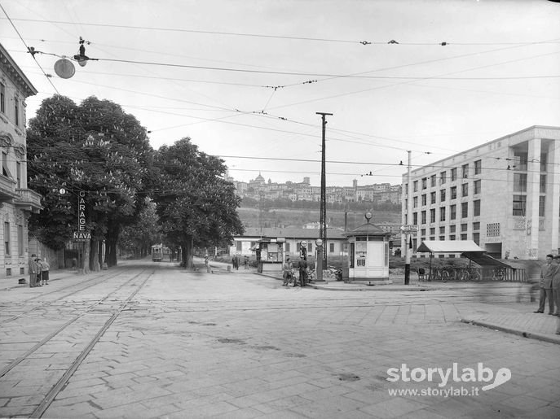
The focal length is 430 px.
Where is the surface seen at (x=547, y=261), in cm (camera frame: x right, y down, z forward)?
(750, 146, 1220)

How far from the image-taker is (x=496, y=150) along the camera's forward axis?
5263cm

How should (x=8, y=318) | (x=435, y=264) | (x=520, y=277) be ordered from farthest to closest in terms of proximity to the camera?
1. (x=435, y=264)
2. (x=520, y=277)
3. (x=8, y=318)

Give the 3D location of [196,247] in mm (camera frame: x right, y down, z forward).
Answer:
(-10236, 4670, 52836)

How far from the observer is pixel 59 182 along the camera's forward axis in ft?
113

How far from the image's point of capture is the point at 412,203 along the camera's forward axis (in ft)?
250

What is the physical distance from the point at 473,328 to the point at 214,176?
1507 inches

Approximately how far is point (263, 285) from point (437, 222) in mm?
50271

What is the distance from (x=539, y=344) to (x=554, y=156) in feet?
161

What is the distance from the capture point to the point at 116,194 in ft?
116

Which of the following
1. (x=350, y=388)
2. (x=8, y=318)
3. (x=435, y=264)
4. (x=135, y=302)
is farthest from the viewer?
(x=435, y=264)

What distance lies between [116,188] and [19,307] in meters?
22.6

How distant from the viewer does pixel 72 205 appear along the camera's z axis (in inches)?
1410

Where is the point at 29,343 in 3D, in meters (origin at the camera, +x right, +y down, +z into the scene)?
(-4.52, 2.43, 7.81)

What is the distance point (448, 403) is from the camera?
15.9 feet

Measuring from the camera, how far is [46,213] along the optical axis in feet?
119

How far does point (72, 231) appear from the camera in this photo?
118ft

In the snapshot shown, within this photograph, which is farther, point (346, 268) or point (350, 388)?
point (346, 268)

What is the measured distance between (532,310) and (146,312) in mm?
11398

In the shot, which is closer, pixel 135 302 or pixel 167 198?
pixel 135 302

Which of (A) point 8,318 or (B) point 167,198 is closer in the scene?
(A) point 8,318

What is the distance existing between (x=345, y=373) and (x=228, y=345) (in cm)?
252

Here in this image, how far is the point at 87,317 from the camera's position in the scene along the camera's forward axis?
432 inches
